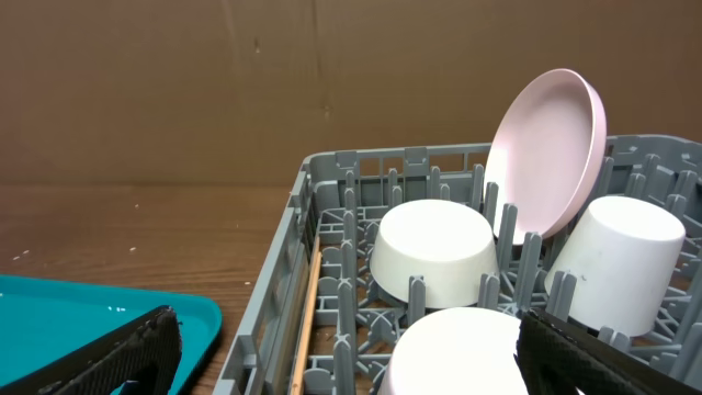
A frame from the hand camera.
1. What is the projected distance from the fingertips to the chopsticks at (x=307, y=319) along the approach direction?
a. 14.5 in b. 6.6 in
b. 6.6 in
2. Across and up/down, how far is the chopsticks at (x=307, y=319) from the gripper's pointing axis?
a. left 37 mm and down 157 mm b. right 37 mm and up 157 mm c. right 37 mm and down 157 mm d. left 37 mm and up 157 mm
a. left 37 mm and down 157 mm
